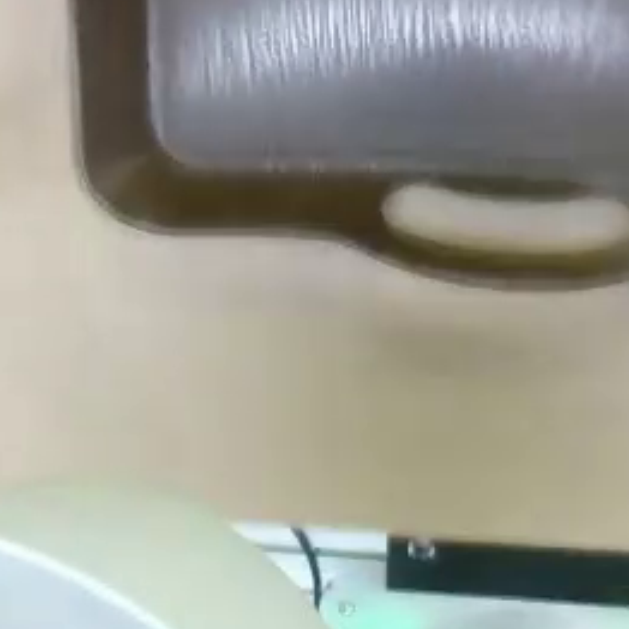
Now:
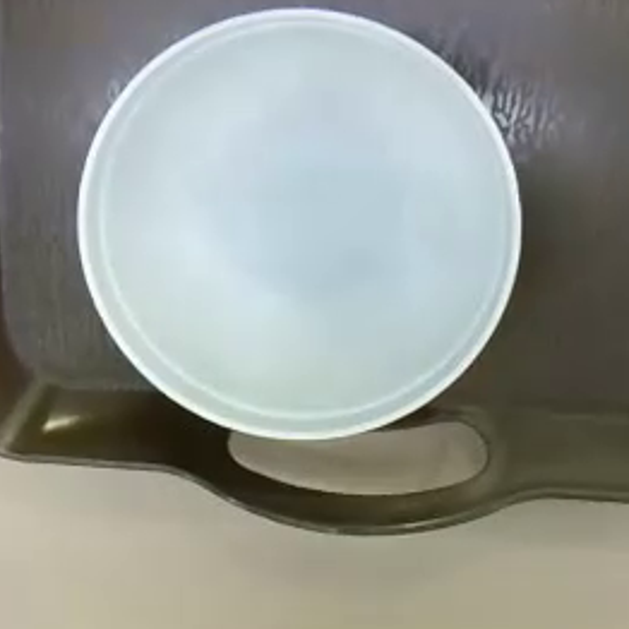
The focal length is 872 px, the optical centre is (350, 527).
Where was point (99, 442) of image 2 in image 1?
[246, 210]
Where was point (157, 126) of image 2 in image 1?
out of view
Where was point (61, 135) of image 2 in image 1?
out of view
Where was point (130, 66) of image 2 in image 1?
out of view
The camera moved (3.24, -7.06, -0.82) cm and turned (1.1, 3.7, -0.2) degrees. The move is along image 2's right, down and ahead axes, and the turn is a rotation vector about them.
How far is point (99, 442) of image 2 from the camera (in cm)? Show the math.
Match in image 1: (246, 210)
Lens distortion: too large to triangulate
Depth by eye ≈ 28.1 cm
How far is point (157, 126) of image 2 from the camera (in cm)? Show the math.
Match in image 1: out of view, so can't triangulate
Depth by eye ≈ 21.9 cm
